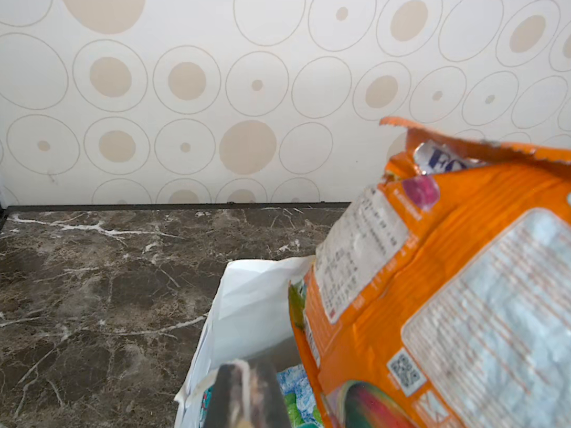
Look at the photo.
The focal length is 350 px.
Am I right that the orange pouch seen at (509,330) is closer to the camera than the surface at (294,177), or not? Yep.
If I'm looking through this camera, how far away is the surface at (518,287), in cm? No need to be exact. 11 centimetres.
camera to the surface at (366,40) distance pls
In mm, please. 551 millimetres.
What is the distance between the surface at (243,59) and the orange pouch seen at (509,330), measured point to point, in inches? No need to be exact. 19 inches.
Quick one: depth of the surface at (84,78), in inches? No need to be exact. 18 inches.
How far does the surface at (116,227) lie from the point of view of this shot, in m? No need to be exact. 0.55 metres.
